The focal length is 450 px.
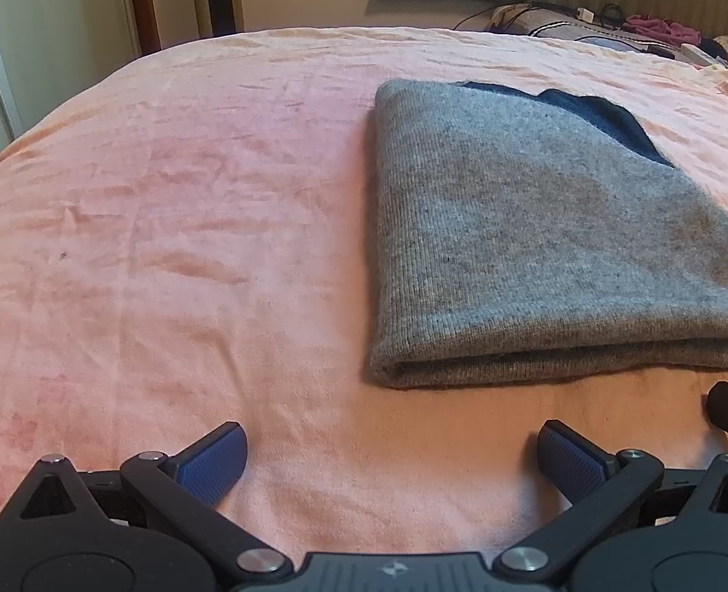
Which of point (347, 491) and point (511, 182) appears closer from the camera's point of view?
point (347, 491)

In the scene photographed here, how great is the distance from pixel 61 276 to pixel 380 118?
0.681 feet

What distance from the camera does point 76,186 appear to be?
285 millimetres

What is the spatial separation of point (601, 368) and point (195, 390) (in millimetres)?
153

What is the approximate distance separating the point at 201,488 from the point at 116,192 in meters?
0.24

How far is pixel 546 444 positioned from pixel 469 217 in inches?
3.85

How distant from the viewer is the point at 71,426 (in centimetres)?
14.3

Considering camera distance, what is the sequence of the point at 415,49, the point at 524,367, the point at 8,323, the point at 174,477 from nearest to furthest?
the point at 174,477 < the point at 524,367 < the point at 8,323 < the point at 415,49

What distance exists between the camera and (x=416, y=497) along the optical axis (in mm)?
128

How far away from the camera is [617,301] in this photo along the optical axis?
0.15 m

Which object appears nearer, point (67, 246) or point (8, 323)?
point (8, 323)

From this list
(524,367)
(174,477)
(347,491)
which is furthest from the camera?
(524,367)

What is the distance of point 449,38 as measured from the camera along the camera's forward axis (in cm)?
58.4

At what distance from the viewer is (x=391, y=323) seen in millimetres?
154

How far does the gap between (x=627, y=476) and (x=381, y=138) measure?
212 mm

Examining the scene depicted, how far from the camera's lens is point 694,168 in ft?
0.95

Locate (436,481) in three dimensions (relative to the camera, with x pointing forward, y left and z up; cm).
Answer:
(13.1, -2.2, -5.8)

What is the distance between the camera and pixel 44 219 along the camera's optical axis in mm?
256

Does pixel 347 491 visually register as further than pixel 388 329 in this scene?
No

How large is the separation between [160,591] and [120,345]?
0.484ft

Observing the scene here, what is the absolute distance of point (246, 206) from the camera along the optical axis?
0.24 metres

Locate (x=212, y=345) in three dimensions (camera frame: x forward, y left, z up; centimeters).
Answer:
(17.2, 6.1, -1.9)

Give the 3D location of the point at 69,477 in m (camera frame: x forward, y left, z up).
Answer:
(0.076, 0.064, -0.038)
